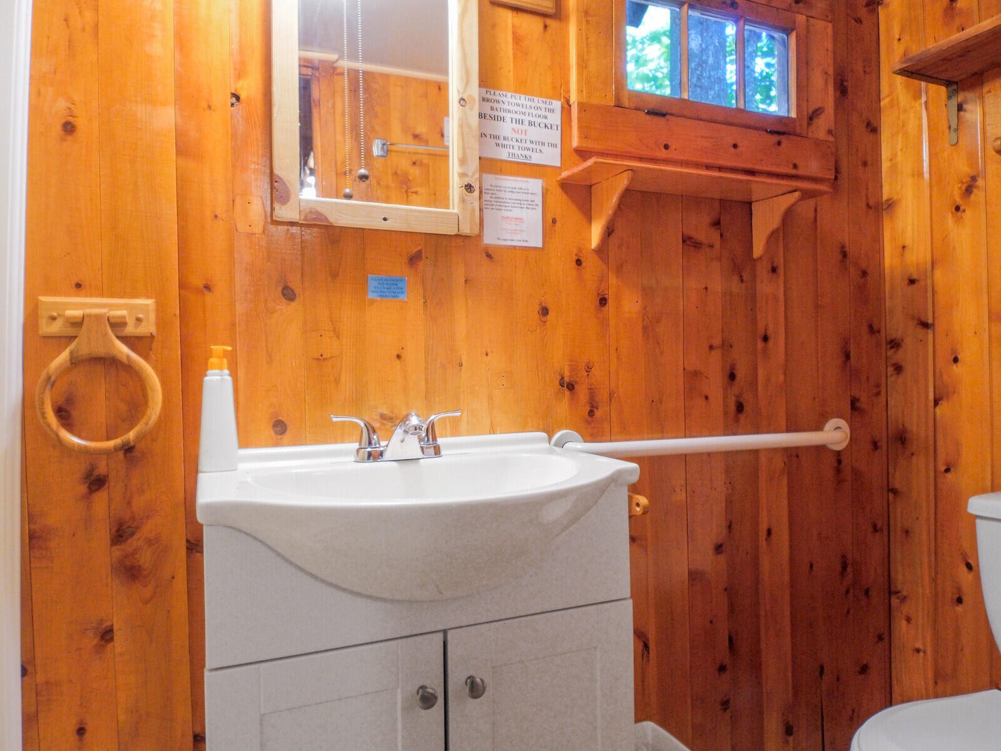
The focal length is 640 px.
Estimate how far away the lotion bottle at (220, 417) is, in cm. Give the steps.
Edges: (218, 346), (218, 471)
True span ≈ 19.9 cm
Apparent span = 471 − 346 = 125 px
Distance = focal length × true span / apparent span = 640 × 19.9 / 125 = 101.9 cm
